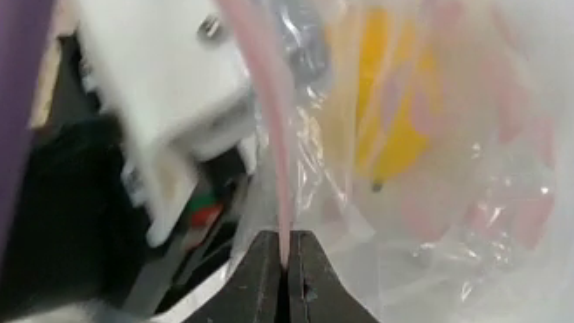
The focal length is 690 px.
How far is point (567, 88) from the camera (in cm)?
34.6
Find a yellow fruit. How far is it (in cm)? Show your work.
Pixel: (382, 58)
Endpoints: (376, 184), (387, 13)
Size in the image = sqrt((387 - 376)**2 + (184 - 13)**2) = 171 px
Physical size ~ 9.4 cm
Distance = focal length * physical size / size in the image = 690 * 9.4 / 171 = 37.9 cm
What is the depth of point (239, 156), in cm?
18.0
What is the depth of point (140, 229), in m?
0.180
